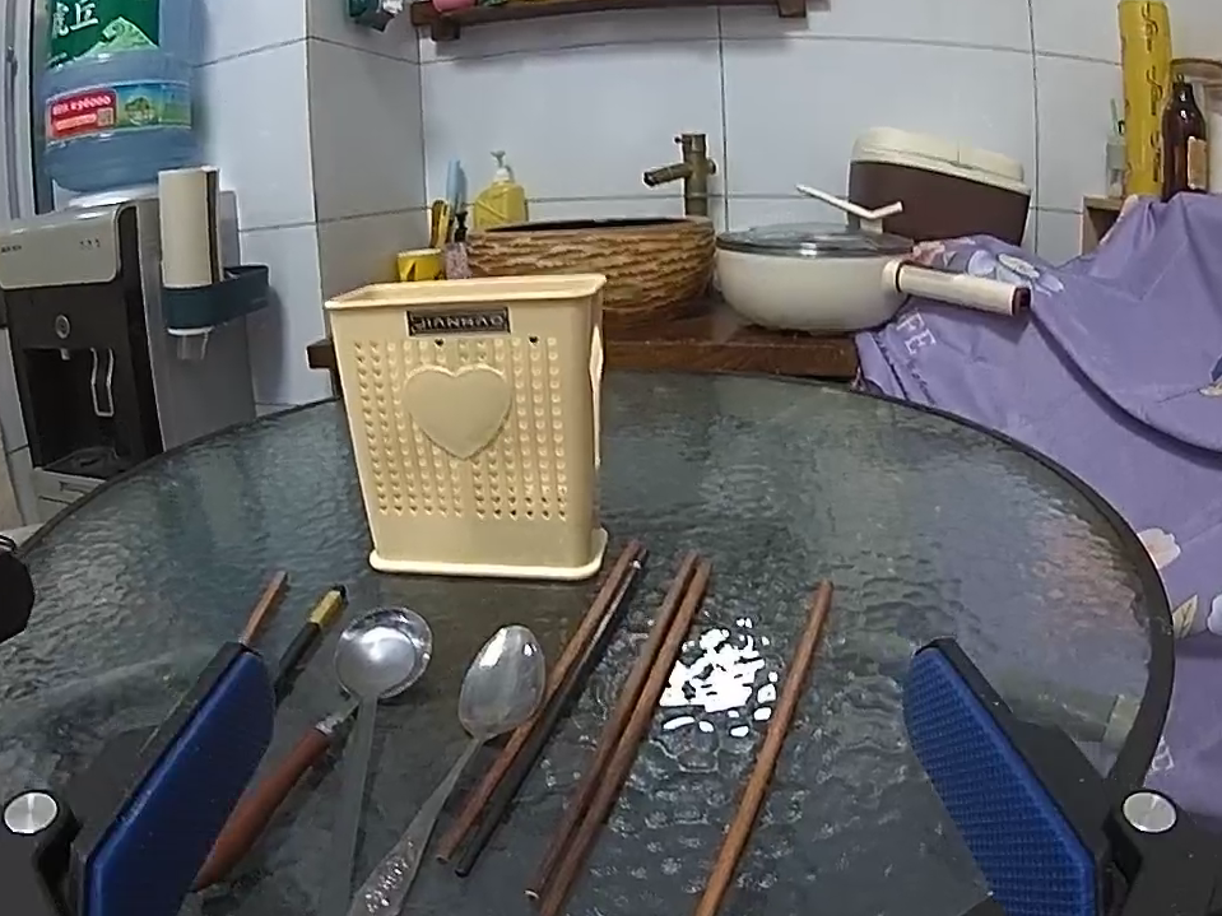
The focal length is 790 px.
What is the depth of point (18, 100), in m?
1.033
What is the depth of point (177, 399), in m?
1.081
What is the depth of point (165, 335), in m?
1.036
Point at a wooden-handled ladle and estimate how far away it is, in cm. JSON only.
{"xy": [370, 680], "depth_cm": 32.3}
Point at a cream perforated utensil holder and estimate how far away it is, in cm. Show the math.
Pixel: (478, 445)
Opposite edges: (349, 427), (598, 426)
Apparent span = sqrt((598 - 349)^2 + (427 - 426)^2) = 249 px
Real span ≈ 13.7 cm
Depth = focal length * real span / apparent span = 790 * 13.7 / 249 = 43.5 cm
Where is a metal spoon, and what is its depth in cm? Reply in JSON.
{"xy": [478, 719], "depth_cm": 30.3}
